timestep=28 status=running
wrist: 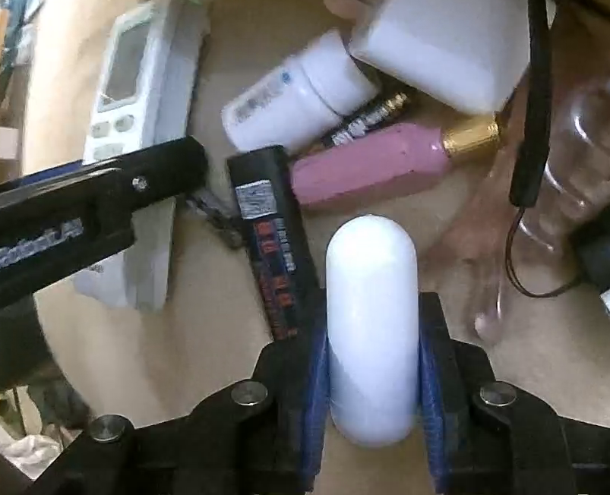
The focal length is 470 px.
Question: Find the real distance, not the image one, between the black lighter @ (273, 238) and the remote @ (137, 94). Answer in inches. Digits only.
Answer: 3.1

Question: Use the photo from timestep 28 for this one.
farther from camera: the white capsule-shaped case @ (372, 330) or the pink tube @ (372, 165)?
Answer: pink tube

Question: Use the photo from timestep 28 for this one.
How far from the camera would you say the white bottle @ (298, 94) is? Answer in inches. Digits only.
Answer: 5.2

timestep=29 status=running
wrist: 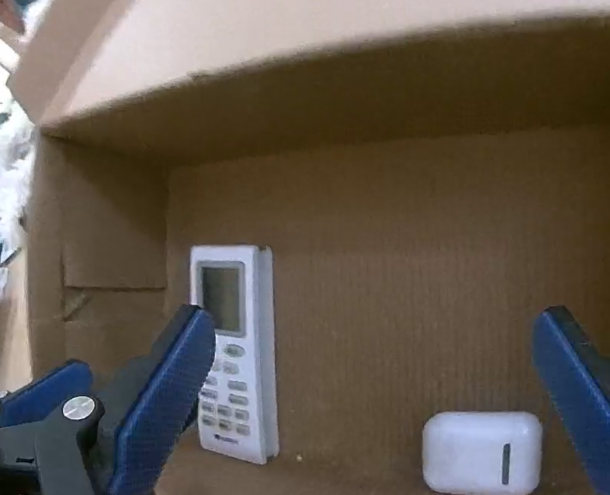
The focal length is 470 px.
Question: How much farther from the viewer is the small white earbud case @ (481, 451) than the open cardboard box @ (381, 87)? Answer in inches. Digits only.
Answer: 1.1

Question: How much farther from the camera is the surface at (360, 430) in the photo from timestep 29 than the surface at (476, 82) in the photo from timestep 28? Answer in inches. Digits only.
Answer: 4.8

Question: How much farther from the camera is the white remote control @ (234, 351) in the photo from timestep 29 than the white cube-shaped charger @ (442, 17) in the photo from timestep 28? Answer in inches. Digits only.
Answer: 5.8

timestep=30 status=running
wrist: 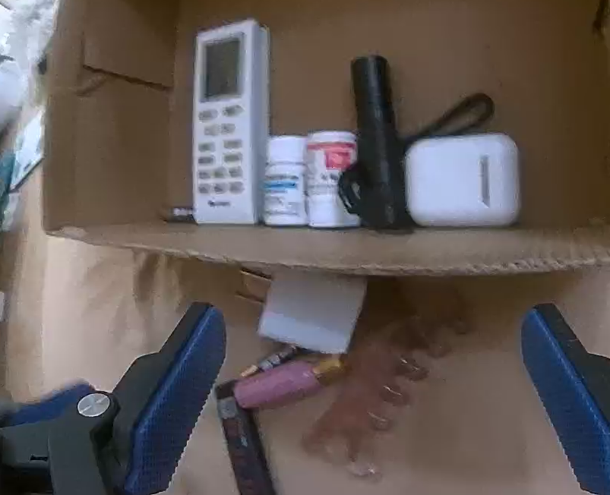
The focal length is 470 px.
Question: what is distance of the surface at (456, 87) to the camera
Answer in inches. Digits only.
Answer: 8.4

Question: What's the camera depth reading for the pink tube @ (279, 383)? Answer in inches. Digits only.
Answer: 8.7

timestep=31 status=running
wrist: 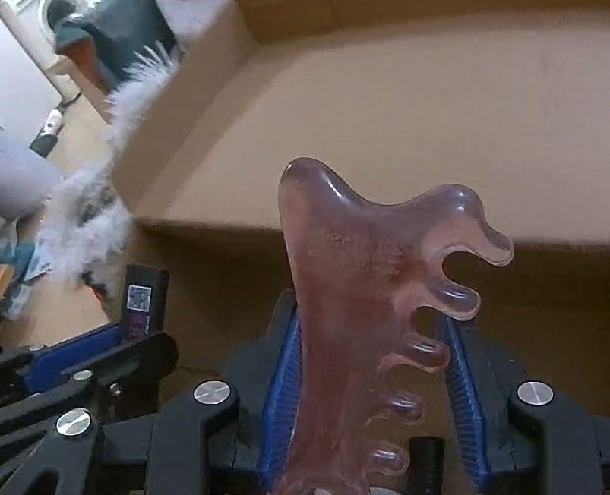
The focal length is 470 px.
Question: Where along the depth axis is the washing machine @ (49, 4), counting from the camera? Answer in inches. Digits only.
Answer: 90.7

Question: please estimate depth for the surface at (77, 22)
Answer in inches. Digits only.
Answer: 18.9

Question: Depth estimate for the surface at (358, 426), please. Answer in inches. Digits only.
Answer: 4.3

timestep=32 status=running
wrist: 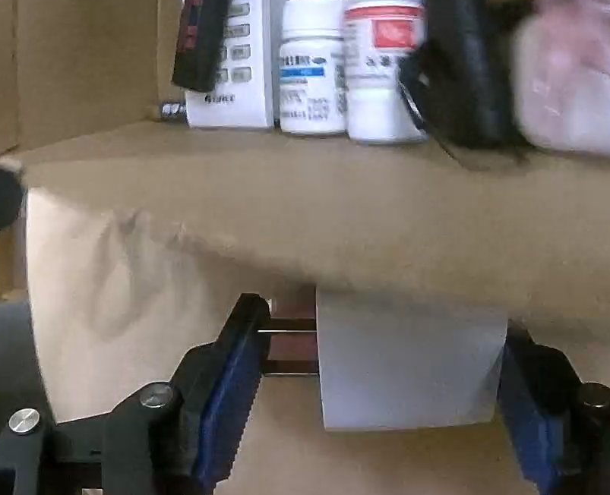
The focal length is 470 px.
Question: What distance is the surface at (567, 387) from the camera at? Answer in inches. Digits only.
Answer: 3.0

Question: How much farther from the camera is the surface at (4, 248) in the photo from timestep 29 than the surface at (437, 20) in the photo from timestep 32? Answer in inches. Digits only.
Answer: 53.2

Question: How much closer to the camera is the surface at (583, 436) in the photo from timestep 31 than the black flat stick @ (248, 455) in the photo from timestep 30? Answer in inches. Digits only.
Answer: 6.3

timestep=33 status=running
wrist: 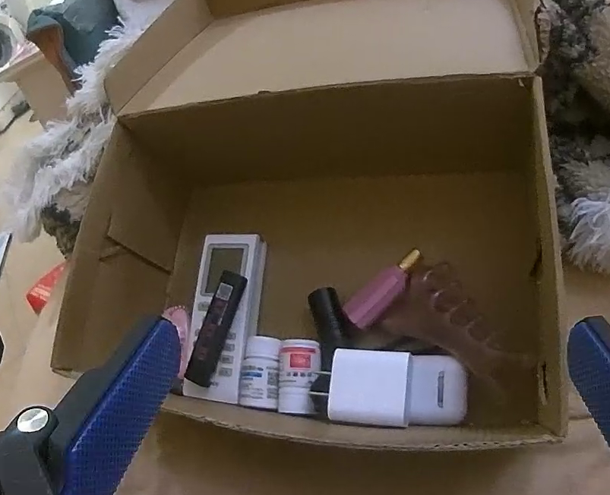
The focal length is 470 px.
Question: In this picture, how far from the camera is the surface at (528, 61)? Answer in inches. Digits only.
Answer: 8.5

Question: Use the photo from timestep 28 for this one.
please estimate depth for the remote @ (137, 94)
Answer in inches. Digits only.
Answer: 6.5

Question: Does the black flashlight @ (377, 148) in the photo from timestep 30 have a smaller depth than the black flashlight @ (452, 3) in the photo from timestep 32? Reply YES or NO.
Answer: NO

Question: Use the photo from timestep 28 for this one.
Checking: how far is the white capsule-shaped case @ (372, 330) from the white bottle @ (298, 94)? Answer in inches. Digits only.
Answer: 2.9

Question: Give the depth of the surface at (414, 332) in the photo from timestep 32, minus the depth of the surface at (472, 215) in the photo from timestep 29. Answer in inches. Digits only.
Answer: -4.2

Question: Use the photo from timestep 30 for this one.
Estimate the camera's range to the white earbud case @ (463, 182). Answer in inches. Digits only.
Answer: 7.8

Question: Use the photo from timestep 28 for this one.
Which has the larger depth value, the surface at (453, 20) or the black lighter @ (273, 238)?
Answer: black lighter @ (273, 238)

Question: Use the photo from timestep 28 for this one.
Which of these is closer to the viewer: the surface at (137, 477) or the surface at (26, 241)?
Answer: surface at (137, 477)

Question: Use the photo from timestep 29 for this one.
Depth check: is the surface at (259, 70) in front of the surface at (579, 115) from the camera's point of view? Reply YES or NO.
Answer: YES

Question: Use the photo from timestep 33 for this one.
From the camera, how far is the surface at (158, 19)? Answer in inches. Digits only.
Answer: 13.7

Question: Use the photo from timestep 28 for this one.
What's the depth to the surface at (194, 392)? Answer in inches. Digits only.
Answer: 7.7

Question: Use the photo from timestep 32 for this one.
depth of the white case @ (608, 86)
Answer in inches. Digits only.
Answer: 4.0

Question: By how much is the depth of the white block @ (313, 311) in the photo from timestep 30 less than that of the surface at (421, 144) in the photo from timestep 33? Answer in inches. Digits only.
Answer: 3.0

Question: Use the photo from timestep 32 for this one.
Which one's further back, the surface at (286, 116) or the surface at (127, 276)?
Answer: surface at (127, 276)

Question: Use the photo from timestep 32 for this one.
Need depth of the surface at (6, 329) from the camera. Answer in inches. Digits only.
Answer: 13.4

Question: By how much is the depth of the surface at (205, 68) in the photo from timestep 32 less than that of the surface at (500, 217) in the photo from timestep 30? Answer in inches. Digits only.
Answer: 1.1

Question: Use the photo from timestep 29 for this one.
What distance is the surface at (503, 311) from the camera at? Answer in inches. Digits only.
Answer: 7.7

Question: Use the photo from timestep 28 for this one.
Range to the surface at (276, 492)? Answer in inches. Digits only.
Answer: 2.8

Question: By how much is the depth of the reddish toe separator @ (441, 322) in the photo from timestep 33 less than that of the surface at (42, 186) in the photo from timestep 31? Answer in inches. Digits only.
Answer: 60.8

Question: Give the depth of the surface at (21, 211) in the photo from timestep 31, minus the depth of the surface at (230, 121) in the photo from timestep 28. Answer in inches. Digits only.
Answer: 64.8

